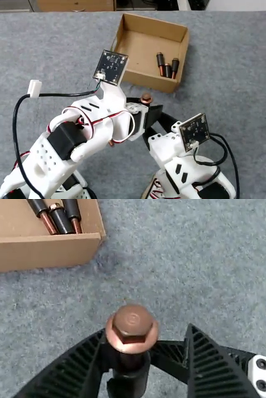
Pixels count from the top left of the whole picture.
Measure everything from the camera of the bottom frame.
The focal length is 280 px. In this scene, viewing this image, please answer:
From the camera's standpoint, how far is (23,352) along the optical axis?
0.984 feet

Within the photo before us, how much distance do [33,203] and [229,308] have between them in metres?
0.31

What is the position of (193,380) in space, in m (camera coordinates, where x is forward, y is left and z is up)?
(0.094, -0.020, -0.027)

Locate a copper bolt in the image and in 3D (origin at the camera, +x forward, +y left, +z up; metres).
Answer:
(131,326), at (0.112, 0.001, -0.011)

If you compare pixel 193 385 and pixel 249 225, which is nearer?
pixel 193 385

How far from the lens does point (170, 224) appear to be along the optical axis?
447mm

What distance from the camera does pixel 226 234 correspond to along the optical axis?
1.555 feet

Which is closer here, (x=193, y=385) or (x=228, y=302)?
(x=193, y=385)

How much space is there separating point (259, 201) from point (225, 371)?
1.728ft

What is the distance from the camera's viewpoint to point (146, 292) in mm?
379

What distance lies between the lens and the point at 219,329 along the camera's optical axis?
0.39 meters

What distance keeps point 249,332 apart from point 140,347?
331 millimetres

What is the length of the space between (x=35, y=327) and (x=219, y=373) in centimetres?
25.8

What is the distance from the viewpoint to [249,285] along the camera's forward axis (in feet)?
1.45

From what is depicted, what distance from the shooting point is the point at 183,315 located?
38.1 centimetres

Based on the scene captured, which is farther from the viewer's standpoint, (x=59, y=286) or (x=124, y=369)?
(x=59, y=286)

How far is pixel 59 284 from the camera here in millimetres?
345

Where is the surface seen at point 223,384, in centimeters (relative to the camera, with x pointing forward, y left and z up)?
(9.1, -2.8, -2.7)
